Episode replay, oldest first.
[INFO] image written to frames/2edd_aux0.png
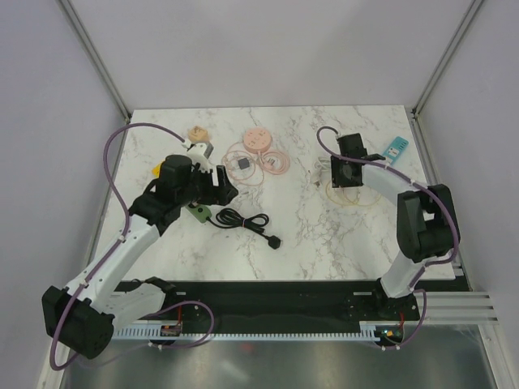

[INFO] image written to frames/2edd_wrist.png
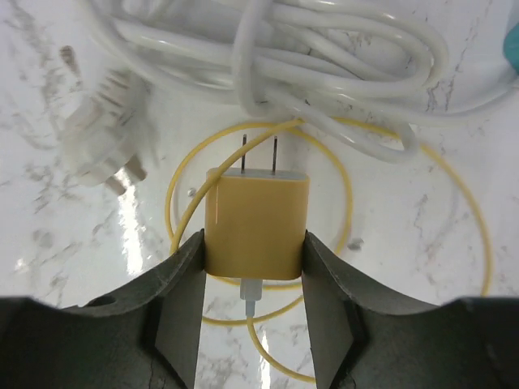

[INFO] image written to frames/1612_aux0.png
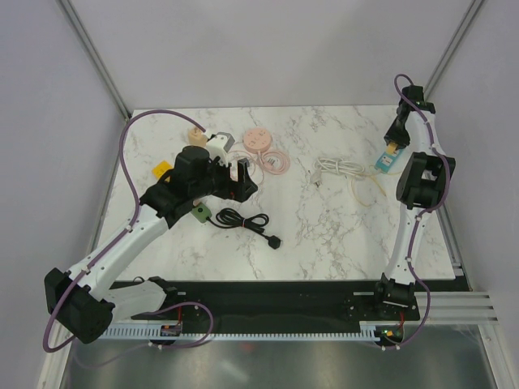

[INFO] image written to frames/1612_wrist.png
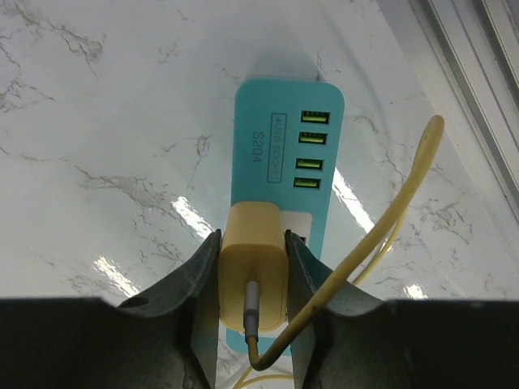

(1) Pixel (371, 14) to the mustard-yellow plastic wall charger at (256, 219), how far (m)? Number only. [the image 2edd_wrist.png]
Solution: 0.107
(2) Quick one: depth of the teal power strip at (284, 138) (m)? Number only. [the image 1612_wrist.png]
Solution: 0.147
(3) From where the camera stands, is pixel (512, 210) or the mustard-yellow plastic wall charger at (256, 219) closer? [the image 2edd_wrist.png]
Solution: mustard-yellow plastic wall charger at (256, 219)
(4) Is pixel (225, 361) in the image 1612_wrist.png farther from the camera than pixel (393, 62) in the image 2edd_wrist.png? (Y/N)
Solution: Y.
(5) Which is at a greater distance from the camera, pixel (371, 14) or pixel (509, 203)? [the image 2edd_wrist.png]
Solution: pixel (509, 203)
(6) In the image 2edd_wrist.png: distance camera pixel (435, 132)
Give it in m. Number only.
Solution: 0.184
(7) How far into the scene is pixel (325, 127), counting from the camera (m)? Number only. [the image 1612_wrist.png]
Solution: 0.145
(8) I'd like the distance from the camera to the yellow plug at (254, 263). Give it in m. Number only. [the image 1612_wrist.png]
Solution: 0.121
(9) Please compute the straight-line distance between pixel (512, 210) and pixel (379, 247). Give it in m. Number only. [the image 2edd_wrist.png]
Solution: 0.089
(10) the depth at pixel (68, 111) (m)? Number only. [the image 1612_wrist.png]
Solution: 0.173
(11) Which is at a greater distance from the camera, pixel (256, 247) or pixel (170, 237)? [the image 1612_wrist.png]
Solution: pixel (170, 237)
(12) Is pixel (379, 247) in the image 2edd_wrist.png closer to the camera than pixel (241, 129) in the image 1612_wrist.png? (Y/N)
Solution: N.
